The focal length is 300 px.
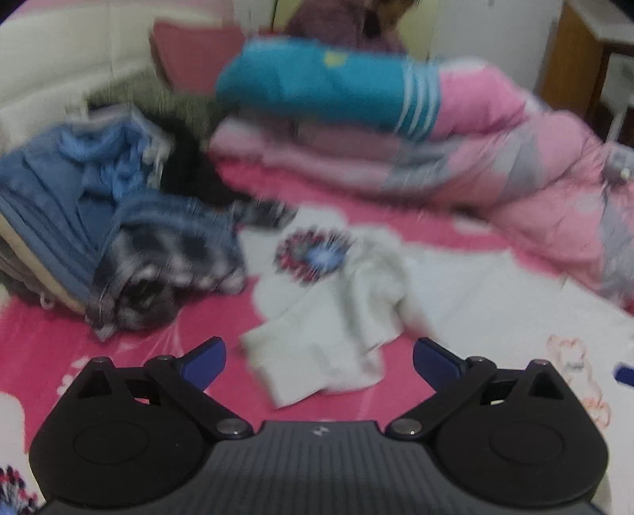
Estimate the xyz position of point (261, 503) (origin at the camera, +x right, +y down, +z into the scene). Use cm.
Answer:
(-1.0, 3.9, 3.8)

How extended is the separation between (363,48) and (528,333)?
2.443ft

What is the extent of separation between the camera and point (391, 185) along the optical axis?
48.3 cm

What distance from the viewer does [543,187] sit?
51.7cm

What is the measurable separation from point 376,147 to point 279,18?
1584 millimetres

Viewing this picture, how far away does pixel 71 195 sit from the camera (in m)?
0.228

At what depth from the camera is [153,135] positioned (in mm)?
269

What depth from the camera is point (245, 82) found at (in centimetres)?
46.5

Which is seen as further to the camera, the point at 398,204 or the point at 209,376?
the point at 398,204

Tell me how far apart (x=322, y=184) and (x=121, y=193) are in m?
0.343

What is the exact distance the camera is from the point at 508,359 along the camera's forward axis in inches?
11.90

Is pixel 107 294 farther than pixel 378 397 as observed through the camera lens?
No

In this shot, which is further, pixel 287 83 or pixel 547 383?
pixel 287 83

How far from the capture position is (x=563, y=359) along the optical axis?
0.314 metres

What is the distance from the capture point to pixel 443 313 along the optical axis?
0.343 metres

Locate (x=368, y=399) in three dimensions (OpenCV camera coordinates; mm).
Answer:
(45, 113, 247)
